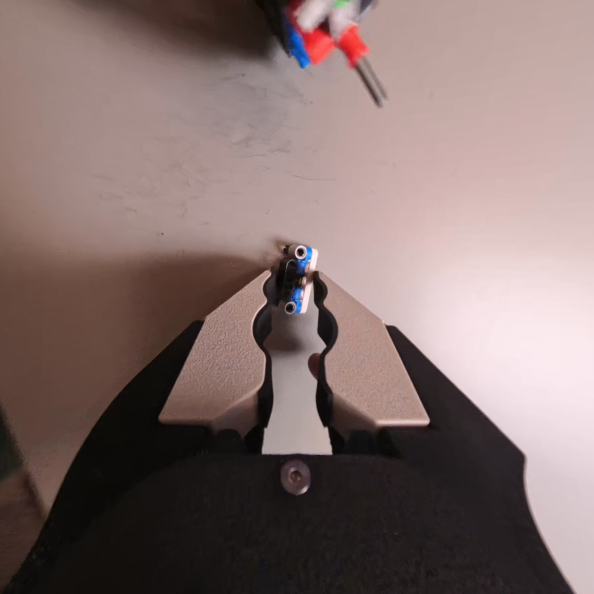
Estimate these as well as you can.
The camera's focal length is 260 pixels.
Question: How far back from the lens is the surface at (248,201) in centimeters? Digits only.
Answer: 15.4

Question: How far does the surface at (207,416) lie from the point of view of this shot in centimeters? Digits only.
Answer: 6.4

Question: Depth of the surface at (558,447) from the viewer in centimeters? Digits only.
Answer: 16.1

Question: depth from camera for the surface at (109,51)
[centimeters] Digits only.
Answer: 14.8

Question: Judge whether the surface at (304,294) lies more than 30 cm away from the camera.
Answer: No

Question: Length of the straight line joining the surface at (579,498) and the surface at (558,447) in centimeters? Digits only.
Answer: 3.9

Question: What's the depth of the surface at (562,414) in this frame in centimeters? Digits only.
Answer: 15.8

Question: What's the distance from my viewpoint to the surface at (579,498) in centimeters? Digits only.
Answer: 16.5

